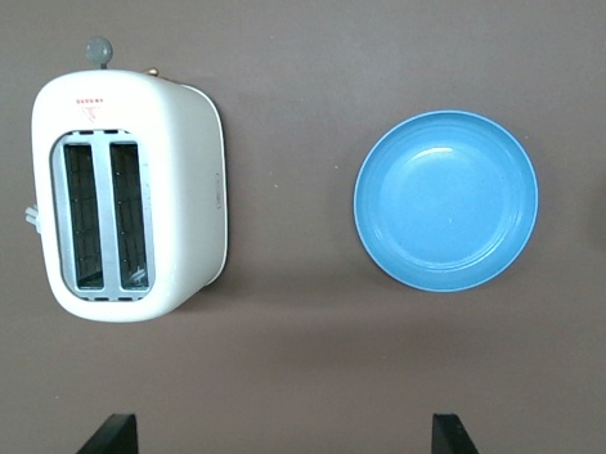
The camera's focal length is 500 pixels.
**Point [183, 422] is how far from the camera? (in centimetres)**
64.0 cm

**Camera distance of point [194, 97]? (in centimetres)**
51.9 cm

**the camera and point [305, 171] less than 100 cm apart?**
yes

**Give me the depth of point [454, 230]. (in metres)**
0.559 m

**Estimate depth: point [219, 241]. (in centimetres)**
55.0 cm

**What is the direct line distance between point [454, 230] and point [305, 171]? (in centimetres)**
18.3 cm

